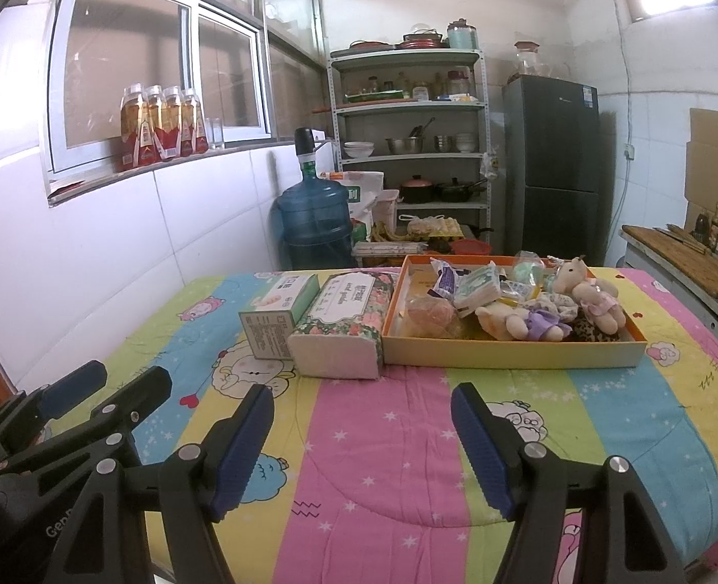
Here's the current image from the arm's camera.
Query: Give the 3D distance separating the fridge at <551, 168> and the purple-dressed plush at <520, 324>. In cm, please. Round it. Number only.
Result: 179
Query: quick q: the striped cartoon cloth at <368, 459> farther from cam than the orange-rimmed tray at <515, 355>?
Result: no
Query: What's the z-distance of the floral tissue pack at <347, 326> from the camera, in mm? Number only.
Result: 281
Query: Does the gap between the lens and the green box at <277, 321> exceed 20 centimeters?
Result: yes
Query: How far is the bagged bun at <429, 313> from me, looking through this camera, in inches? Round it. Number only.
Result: 13
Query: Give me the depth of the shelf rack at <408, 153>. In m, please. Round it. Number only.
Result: 1.93
